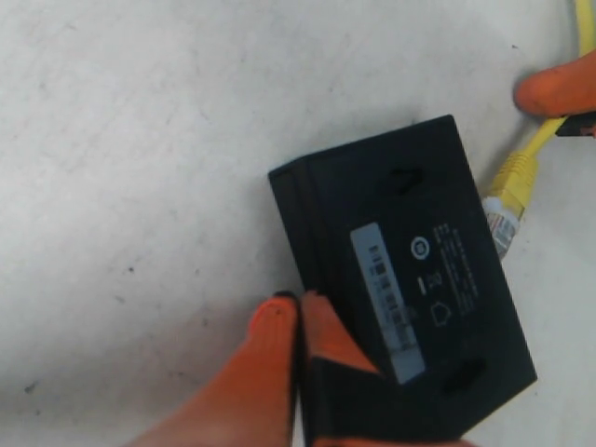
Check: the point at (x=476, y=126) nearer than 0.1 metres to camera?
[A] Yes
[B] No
B
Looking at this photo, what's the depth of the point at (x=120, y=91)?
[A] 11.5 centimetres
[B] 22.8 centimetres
A
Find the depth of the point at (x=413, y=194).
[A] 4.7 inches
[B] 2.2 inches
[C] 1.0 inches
A
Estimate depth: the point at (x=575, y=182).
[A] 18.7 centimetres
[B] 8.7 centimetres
A
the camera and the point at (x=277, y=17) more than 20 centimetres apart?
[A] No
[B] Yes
A
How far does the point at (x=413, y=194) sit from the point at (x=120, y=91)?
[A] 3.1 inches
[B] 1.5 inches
A
